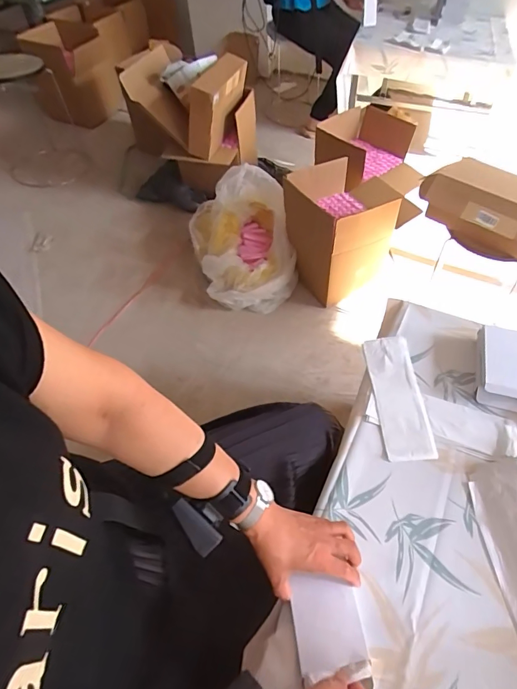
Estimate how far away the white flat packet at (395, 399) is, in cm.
76.6
